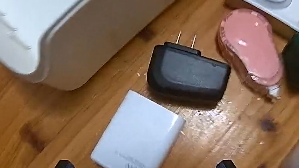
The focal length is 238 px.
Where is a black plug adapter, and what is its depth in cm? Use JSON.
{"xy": [187, 74], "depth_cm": 15.9}
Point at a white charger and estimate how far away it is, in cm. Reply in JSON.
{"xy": [138, 139], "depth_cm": 15.0}
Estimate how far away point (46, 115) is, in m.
0.19
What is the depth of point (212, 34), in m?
0.19
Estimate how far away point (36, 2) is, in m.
0.23
